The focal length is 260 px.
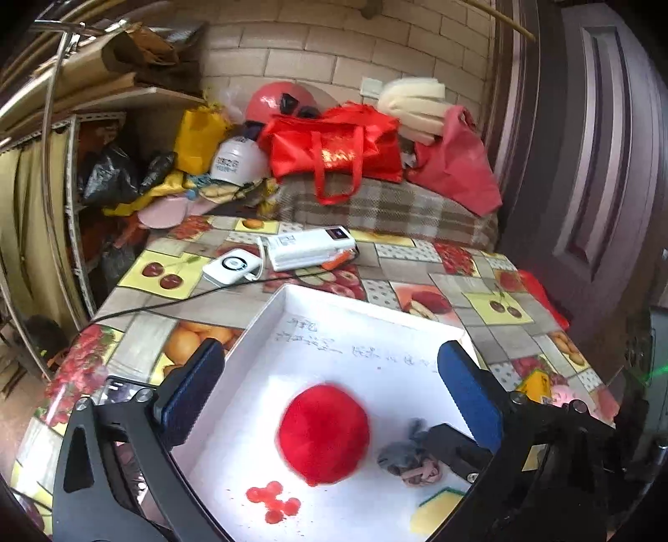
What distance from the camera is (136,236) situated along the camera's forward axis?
0.698 meters

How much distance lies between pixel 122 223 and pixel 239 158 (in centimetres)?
56.1

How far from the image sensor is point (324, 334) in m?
0.314

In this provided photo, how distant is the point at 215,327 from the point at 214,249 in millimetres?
208

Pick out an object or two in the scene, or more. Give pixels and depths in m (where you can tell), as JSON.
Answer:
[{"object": "white shallow box", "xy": [267, 325], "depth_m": 0.288}, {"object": "white power bank", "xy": [311, 248], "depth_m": 0.441}, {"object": "red fluffy ball", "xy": [324, 434]}]

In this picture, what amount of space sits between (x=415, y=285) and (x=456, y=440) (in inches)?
15.54

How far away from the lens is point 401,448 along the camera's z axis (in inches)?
7.26

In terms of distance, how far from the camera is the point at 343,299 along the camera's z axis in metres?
0.322

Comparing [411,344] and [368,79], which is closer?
[411,344]

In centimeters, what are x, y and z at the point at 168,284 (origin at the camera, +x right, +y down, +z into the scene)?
(-24.6, 1.8, 33.5)

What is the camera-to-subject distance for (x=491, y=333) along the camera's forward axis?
37.5 centimetres

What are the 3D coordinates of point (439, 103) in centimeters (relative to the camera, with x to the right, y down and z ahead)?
(34.9, -54.2, 64.1)

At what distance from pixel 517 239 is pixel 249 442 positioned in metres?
1.011

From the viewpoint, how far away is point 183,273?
36.4cm

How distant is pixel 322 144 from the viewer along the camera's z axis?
0.655 m

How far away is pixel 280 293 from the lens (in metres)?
0.313

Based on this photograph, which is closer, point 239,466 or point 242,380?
point 239,466

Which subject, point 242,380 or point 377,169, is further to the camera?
point 377,169
